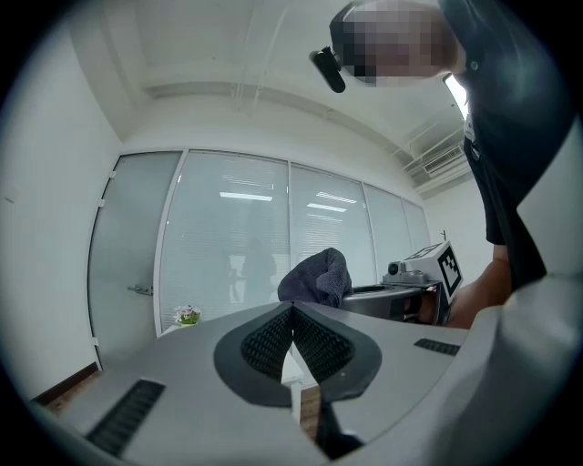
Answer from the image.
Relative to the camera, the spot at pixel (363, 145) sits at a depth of 1.9 m.
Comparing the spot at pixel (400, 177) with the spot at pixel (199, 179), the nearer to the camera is the spot at pixel (199, 179).
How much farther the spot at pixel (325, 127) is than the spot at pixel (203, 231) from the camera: 0.7 m.
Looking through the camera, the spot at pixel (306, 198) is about 1.3 m away.
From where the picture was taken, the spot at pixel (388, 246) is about 1.5 m away.
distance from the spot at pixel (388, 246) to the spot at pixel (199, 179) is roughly 2.2 m
